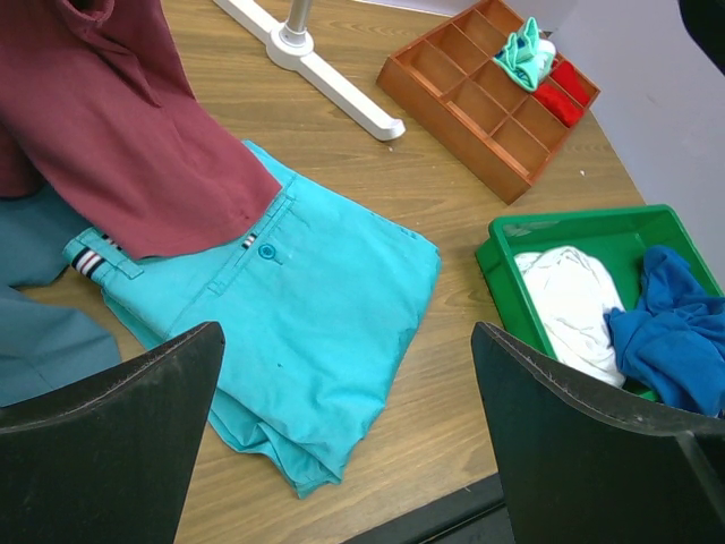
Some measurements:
Straight-line range from the fingertips to the turquoise garment at [318, 297]: 0.285 m.
